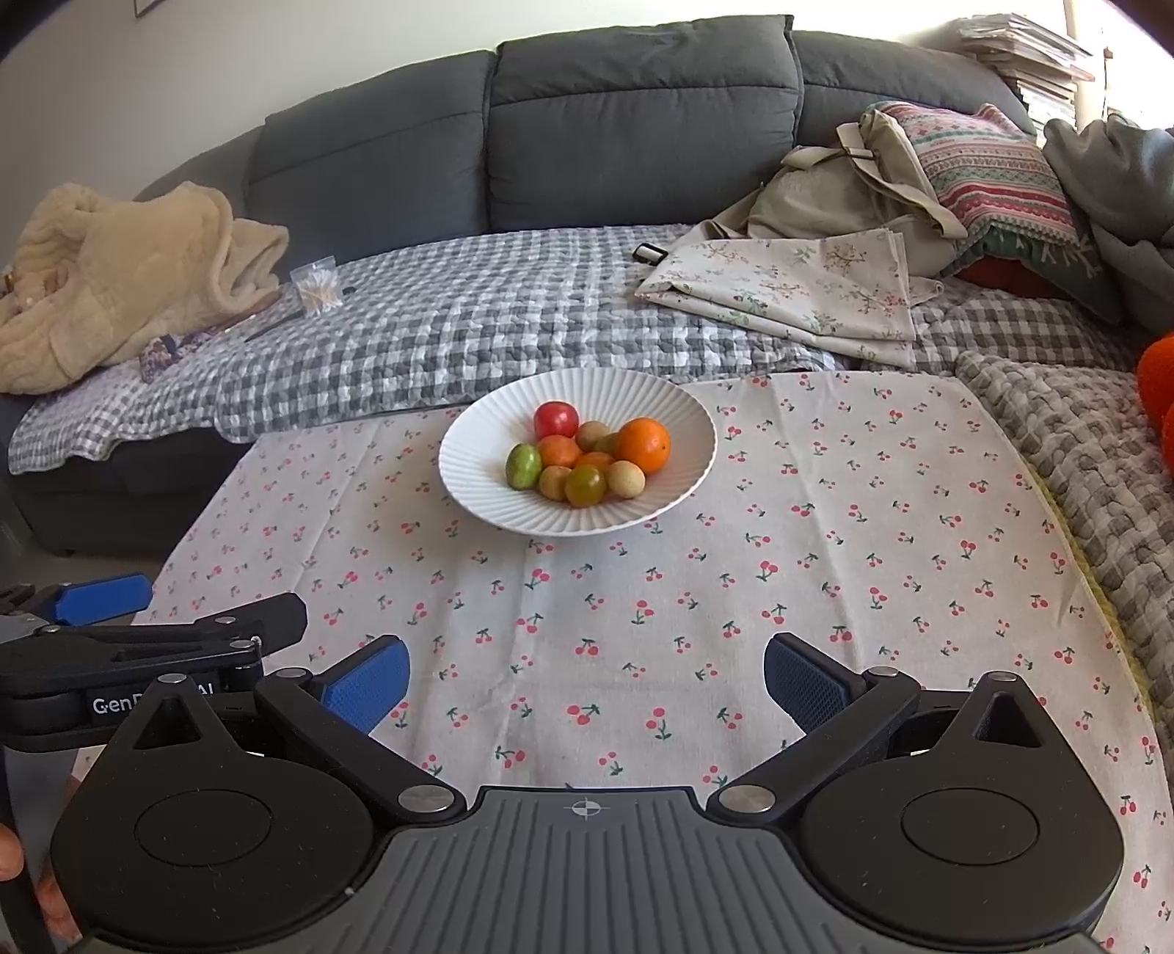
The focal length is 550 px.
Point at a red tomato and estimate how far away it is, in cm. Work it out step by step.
Location: (556, 415)
Endpoints: (534, 421), (578, 418)
Span in pixels = √((578 - 534)² + (421 - 418)²) = 44 px
True span ≈ 3.7 cm
Distance from the camera = focal length · true span / span in pixels = 550 · 3.7 / 44 = 46.2 cm
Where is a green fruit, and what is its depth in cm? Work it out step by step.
Location: (523, 465)
Endpoints: (523, 443), (523, 489)
Span in pixels = 489 - 443 = 46 px
True span ≈ 3.4 cm
Distance from the camera = focal length · true span / span in pixels = 550 · 3.4 / 46 = 40.7 cm
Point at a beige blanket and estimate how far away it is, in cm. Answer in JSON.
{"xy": [189, 253], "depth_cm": 87.4}
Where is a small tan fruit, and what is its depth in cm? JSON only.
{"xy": [625, 478], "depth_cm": 38.5}
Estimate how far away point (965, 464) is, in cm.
37.8
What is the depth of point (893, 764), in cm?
5.8
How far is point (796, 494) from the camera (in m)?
0.404
